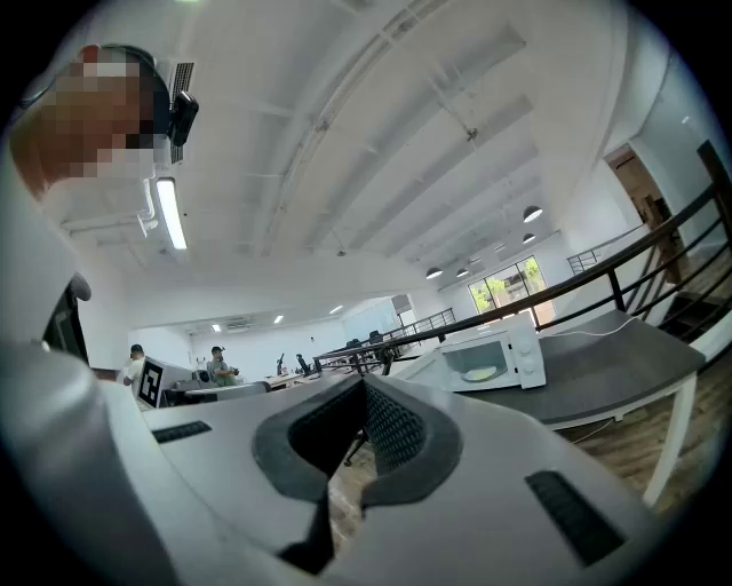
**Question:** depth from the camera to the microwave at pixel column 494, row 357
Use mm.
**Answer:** The depth is 741 millimetres.

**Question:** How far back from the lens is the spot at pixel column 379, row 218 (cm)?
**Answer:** Its depth is about 429.0 centimetres.

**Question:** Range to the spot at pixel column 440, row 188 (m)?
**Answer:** About 3.650 metres from the camera.

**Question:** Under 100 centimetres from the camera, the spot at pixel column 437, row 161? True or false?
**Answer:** false

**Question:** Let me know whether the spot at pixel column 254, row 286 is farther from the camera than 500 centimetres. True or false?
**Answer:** false

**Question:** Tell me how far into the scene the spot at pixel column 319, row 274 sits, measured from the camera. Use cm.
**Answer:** Estimated at 443.8 centimetres.

